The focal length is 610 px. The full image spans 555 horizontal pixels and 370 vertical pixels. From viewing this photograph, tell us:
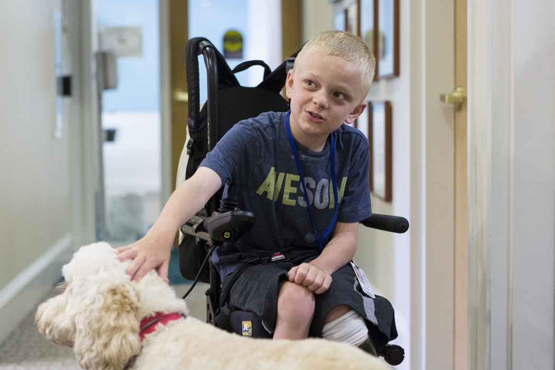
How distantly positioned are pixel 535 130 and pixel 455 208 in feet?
1.97

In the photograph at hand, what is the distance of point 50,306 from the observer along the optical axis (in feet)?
3.49

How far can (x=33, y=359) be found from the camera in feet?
8.61

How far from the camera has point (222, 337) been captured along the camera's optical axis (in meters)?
1.01

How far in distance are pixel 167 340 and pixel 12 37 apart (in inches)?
100

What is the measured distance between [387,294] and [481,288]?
942 millimetres

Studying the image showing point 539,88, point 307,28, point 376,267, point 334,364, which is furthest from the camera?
point 307,28

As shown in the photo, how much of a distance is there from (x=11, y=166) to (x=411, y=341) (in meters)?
2.07

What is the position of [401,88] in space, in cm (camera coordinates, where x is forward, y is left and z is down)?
(244, -50, -39)

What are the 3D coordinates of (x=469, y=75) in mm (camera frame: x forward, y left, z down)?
(1881, -589, -337)

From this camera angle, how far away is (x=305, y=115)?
4.73ft

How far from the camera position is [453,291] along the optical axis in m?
2.33

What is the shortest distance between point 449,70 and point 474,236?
26.8 inches

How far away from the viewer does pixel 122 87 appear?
16.5ft

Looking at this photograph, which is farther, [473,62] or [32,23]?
[32,23]

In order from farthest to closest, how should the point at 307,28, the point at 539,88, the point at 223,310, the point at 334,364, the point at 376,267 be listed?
1. the point at 307,28
2. the point at 376,267
3. the point at 539,88
4. the point at 223,310
5. the point at 334,364

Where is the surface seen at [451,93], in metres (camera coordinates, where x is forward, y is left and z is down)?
(2.24, -0.64, -0.34)

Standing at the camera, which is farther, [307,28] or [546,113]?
[307,28]

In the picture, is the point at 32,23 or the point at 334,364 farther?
the point at 32,23

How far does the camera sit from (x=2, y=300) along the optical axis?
282 centimetres

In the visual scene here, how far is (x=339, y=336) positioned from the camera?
1.30 metres

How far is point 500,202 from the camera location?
1.78m

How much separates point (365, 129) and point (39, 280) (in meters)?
2.02
